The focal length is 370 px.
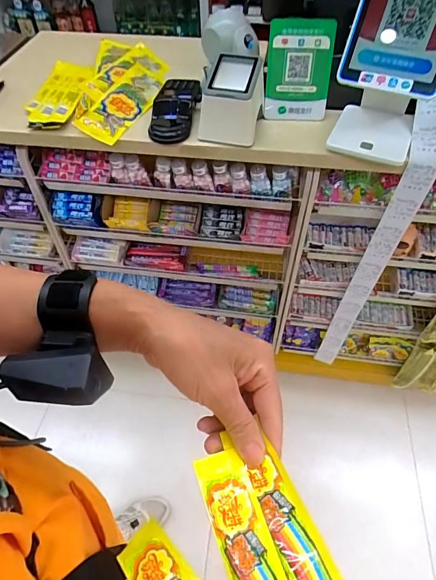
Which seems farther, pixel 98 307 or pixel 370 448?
pixel 370 448

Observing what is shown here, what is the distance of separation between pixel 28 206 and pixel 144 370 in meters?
0.69

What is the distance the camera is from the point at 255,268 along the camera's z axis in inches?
39.30

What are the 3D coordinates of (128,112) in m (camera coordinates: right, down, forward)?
(-0.174, -0.344, 0.724)

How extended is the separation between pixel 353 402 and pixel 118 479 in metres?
0.83

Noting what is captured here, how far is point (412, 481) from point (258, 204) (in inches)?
39.17

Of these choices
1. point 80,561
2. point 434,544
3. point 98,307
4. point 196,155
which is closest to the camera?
point 98,307

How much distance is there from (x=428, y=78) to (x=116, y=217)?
26.26 inches

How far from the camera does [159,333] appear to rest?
24.4 centimetres

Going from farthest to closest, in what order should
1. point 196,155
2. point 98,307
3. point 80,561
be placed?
1. point 196,155
2. point 80,561
3. point 98,307

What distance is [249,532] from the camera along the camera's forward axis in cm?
23.5

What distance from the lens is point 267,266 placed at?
1041 mm

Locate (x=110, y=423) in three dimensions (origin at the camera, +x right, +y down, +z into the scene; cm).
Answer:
(-38.2, 47.5, 132.8)

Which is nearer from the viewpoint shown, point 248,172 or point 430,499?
point 248,172

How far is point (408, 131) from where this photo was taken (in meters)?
0.64

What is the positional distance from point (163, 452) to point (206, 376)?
118.4cm

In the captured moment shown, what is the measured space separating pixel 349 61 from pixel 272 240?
403 millimetres

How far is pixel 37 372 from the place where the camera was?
239mm

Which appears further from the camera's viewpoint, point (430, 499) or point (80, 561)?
point (430, 499)

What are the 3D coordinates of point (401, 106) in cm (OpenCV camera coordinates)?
(33.2, -33.2, 67.6)

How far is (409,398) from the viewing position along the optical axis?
3.974ft

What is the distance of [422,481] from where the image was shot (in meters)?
1.14

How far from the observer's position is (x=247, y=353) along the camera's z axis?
0.25m
